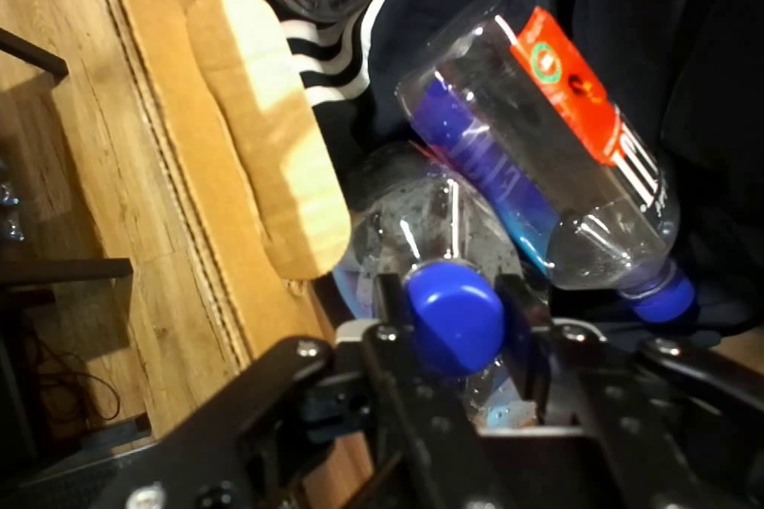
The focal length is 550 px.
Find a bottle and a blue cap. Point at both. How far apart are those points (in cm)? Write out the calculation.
Bottle: at (514, 114), depth: about 22.0 cm
Blue cap: at (455, 300), depth: about 15.1 cm
Gap across the image: about 7.9 cm
Depth gap = 22.0 - 15.1 = 6.9 cm
Straight-line distance = sqrt(gap across the image^2 + depth gap^2) = sqrt(7.9^2 + 6.9^2) = 10.5 cm
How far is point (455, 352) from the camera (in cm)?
15.3
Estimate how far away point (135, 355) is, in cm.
138.5
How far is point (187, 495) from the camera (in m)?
0.081
